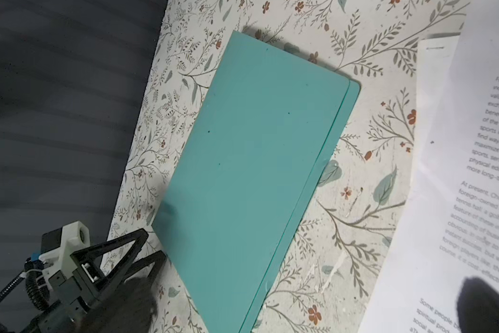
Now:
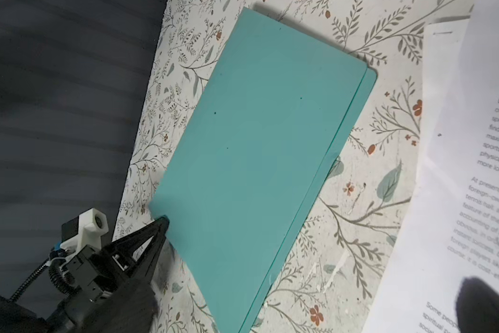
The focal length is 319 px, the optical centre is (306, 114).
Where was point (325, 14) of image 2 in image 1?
[324, 27]
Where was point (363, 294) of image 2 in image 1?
[359, 293]
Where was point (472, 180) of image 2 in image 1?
[462, 184]
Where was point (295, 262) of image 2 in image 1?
[293, 264]
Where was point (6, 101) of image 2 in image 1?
[3, 105]
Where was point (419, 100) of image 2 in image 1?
[413, 110]
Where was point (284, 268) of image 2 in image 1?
[283, 270]
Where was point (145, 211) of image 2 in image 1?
[141, 217]
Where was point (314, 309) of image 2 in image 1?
[312, 309]
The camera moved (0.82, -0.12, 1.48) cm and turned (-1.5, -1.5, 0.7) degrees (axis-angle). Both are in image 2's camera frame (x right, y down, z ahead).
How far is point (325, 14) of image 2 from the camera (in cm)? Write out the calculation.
Same point in image 1: (324, 27)
Lens distortion: small, but non-square pixels can throw off triangulation
Estimated depth ≈ 34.1 cm
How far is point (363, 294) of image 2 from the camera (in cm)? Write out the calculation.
Same point in image 1: (359, 293)
Lens distortion: small, but non-square pixels can throw off triangulation
Estimated depth ≈ 24.0 cm
